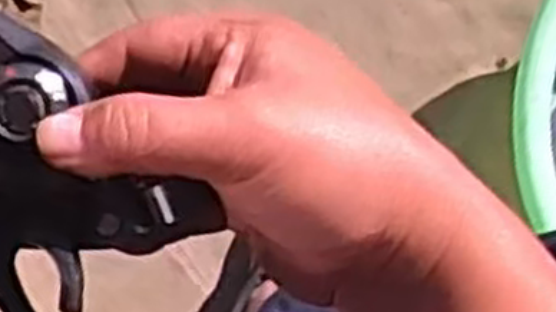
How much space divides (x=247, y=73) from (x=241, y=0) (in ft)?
1.604

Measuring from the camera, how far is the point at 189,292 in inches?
31.19

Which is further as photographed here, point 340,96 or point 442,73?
point 442,73

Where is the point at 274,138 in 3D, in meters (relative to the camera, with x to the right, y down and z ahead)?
(-0.001, -0.005, 0.317)

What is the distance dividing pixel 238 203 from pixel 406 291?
2.17 inches

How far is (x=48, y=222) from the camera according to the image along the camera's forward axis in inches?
13.45

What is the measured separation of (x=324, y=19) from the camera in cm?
83.8

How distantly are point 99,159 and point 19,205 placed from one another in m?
0.037

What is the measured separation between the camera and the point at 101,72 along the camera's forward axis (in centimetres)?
36.6

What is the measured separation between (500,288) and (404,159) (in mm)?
45

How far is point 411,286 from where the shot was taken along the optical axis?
328 millimetres

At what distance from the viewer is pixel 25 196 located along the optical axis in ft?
1.117

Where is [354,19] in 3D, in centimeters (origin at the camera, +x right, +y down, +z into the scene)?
(5.5, -10.0, 84.3)

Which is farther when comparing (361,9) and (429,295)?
(361,9)

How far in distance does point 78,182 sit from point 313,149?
0.074 m

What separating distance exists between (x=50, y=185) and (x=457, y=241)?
0.123 metres

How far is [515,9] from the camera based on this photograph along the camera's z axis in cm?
87.4

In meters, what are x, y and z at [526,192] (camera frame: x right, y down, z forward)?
(0.155, 0.024, 0.727)

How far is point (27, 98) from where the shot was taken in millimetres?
332

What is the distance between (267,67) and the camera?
0.338 m

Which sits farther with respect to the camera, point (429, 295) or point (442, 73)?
point (442, 73)
